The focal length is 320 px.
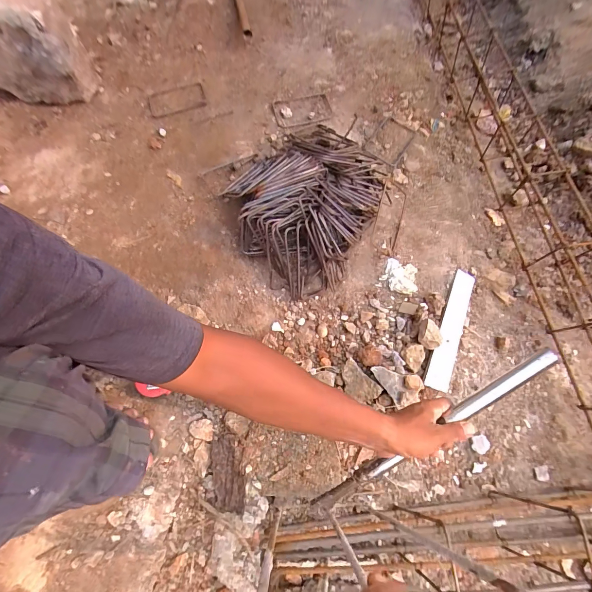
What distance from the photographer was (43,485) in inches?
7.63

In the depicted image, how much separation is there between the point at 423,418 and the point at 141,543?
0.477 metres

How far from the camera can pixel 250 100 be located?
0.791m

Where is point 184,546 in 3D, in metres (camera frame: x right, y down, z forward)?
(-0.185, 0.414, 0.529)

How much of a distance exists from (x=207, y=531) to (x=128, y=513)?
131 millimetres

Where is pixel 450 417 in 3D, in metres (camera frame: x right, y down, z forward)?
(0.224, 0.176, 0.462)

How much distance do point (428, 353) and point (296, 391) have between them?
344 millimetres

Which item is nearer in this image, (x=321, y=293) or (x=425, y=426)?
(x=425, y=426)

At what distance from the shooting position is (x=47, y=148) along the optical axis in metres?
0.751

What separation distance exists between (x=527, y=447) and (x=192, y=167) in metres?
0.920

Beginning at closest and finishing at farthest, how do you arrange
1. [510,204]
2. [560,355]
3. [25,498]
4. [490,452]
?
[25,498]
[490,452]
[560,355]
[510,204]

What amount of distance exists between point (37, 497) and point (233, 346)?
20.0 cm

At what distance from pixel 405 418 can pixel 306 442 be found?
0.222m

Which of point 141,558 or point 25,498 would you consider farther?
point 141,558

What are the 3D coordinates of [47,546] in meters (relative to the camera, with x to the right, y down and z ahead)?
(-0.371, 0.374, 0.476)

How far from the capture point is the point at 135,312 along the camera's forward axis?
0.933 feet

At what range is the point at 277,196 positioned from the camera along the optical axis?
60.9 cm

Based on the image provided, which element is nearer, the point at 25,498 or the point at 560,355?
the point at 25,498

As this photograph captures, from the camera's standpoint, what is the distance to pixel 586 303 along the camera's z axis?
74.8 centimetres

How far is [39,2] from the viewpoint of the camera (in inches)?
24.68

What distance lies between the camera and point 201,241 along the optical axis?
66.9 cm

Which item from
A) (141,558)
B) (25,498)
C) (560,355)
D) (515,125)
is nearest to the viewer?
(25,498)

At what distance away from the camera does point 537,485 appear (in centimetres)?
62.3
